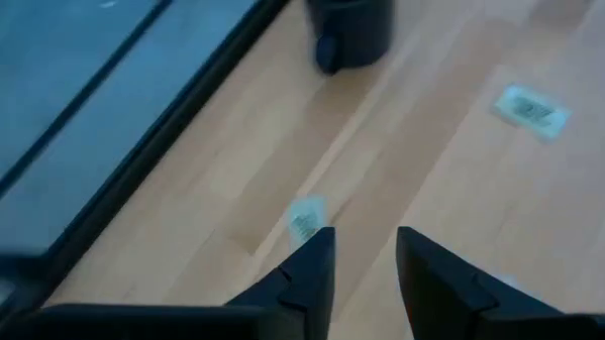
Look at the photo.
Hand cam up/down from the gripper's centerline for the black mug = up
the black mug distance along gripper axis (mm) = 214
